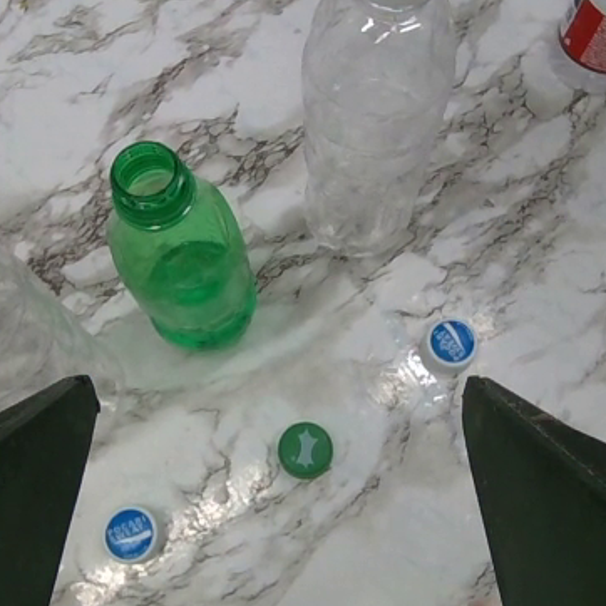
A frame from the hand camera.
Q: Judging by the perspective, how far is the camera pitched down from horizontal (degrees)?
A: 70 deg
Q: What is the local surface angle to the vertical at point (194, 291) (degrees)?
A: 10 deg
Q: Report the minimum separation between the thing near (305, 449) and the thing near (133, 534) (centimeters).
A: 7.1cm
